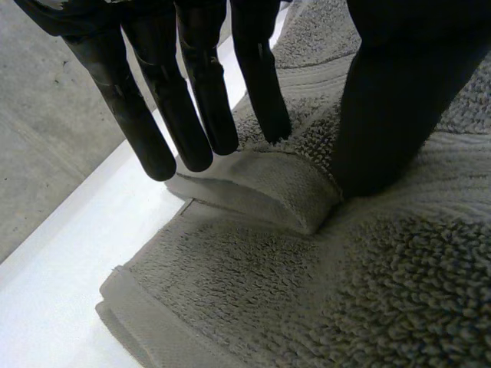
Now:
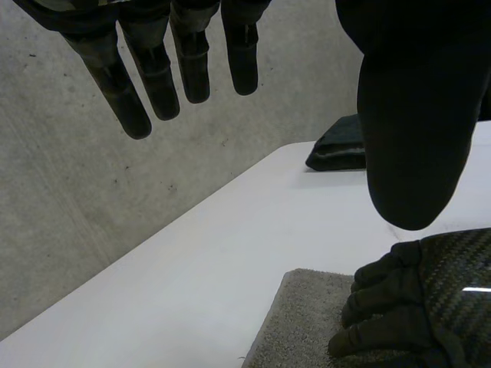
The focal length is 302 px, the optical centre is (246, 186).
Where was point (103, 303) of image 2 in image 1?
[76, 208]
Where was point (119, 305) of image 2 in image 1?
[90, 201]
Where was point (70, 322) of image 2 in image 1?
[46, 235]
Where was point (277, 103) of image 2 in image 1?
out of view
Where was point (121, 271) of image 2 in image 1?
[95, 178]
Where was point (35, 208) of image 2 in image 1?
out of view
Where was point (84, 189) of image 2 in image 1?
[19, 96]
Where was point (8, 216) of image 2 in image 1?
out of view
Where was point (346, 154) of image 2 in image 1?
out of view
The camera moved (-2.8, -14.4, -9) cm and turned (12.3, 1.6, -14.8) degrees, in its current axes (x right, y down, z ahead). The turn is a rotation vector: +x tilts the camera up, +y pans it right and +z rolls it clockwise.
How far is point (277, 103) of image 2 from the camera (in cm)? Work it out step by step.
In image 1: out of view, so can't triangulate
Estimated depth ≈ 100.3 cm
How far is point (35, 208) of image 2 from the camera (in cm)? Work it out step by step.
In image 1: out of view, so can't triangulate
Estimated depth ≈ 55.3 cm
